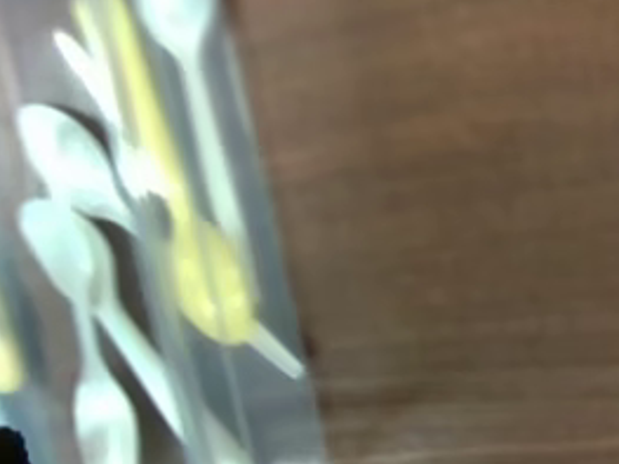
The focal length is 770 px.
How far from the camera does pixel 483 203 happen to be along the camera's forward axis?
0.28 meters

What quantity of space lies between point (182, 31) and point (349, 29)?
67 millimetres

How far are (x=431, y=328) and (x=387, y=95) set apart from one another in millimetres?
92

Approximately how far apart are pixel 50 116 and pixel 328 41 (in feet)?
0.42

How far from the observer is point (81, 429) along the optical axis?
352 millimetres

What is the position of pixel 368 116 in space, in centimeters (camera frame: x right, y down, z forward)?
(2.4, -4.5, 29.5)

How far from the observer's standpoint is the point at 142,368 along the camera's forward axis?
1.095 ft

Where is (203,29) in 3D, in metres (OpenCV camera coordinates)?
(-0.041, -0.081, 0.307)

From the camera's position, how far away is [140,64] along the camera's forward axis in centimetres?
31.4

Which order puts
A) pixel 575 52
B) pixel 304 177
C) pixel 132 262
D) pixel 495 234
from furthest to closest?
pixel 132 262 > pixel 304 177 > pixel 495 234 > pixel 575 52

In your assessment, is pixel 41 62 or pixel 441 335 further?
pixel 41 62

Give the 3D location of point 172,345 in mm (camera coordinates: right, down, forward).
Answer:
(-56, 47, 332)

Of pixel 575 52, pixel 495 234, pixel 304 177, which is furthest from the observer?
pixel 304 177

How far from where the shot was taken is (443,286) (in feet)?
0.96

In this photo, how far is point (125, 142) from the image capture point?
0.32 meters

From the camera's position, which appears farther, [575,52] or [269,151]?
[269,151]

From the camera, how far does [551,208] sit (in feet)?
0.90

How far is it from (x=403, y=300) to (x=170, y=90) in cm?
12.5

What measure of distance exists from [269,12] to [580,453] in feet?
0.68

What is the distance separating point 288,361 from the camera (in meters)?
0.31

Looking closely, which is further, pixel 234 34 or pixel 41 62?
pixel 41 62

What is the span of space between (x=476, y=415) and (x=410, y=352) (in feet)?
0.12

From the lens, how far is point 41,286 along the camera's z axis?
363 mm
